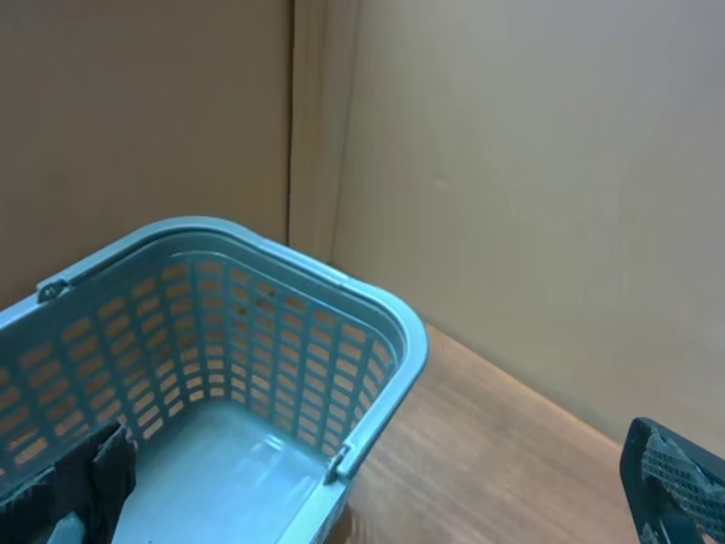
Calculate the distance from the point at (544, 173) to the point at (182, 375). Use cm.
50.7
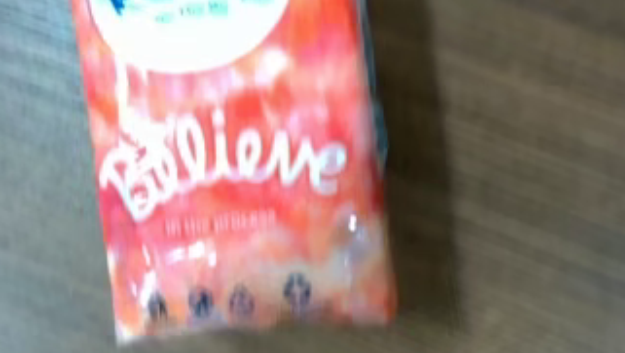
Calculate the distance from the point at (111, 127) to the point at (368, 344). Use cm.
7.0
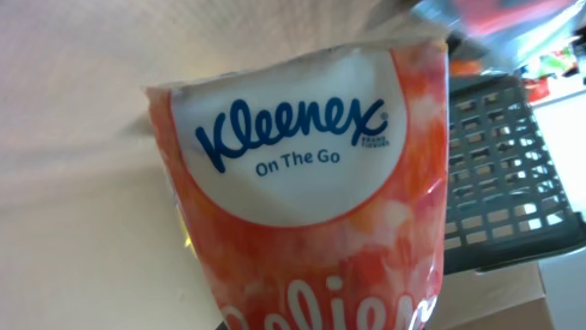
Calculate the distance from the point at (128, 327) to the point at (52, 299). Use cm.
15.9
